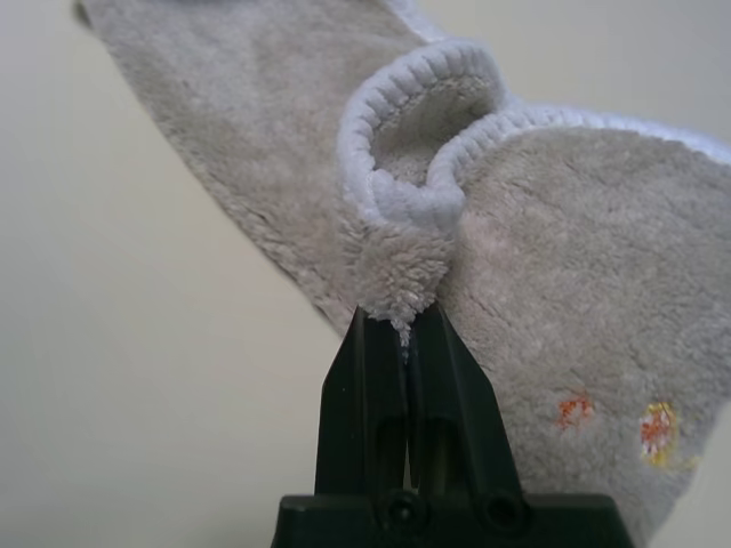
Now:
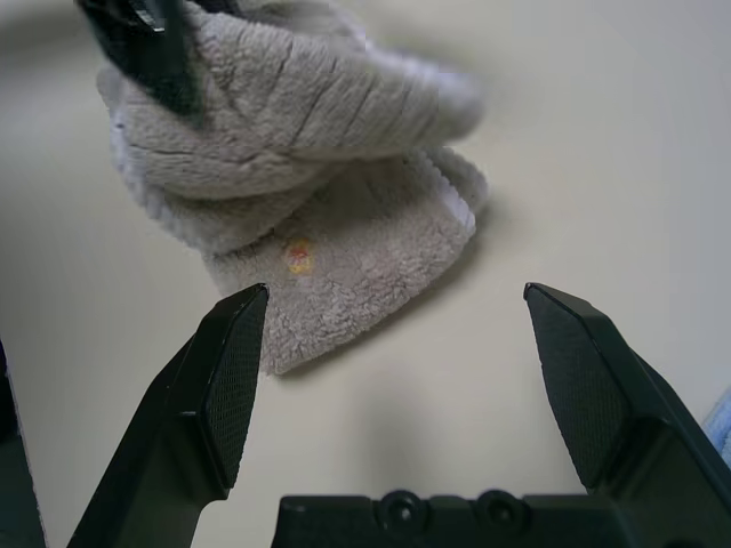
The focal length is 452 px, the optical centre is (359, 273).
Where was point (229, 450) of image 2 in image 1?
on the gripper
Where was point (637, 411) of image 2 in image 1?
on the gripper
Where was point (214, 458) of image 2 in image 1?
on the gripper
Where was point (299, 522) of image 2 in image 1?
on the gripper
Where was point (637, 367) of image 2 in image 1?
on the gripper
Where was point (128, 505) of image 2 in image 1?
on the gripper
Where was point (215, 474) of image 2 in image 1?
on the gripper
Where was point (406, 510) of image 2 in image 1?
on the gripper
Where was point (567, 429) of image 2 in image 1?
on the gripper
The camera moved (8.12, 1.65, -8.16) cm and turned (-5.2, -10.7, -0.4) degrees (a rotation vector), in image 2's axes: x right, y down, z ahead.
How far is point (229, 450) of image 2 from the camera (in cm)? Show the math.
Match in image 1: it moves with the camera, so can't triangulate
Depth ≈ 8.9 cm
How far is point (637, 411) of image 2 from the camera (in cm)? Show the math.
Match in image 1: it moves with the camera, so can't triangulate
Depth ≈ 7.6 cm
